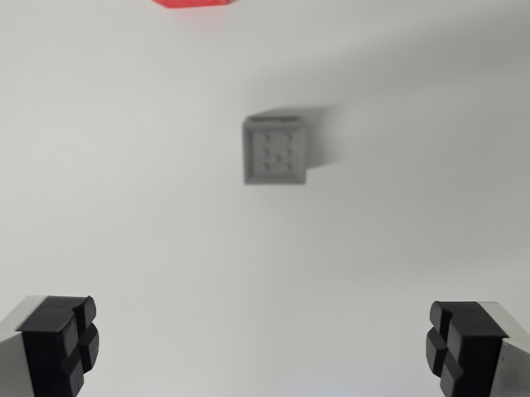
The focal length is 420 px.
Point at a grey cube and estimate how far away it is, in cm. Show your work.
Location: (275, 140)
Opposite edges: (243, 150), (306, 150)
Apparent size = 306 − 243 = 63 px
True size ≈ 5.4 cm
Depth = focal length × true size ÷ apparent size = 420 × 5.4 ÷ 63 = 36.0 cm
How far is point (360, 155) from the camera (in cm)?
41.0
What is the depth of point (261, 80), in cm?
39.0
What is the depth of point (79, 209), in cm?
43.0
